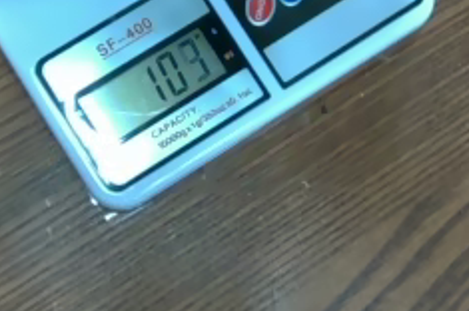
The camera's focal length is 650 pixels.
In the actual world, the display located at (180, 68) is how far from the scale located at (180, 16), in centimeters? ~1.9cm.
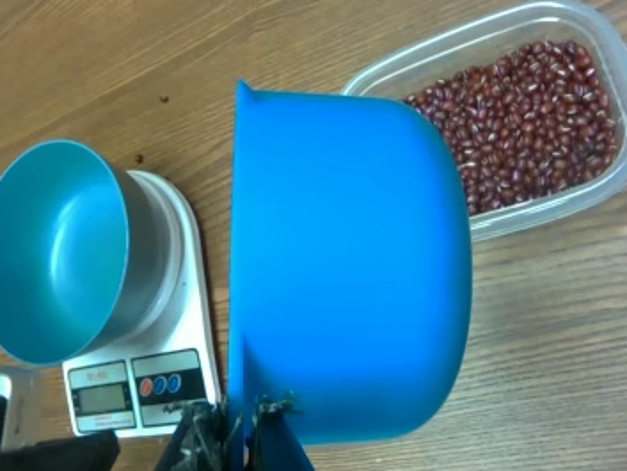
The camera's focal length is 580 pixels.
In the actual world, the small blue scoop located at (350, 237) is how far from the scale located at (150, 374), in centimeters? ~39.4cm.
